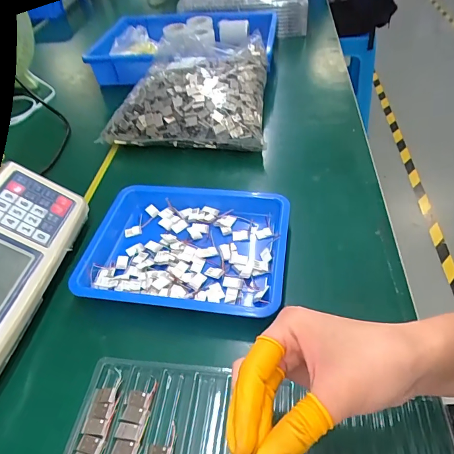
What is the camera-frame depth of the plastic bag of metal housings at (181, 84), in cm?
61.1
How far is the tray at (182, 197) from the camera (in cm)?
41.9
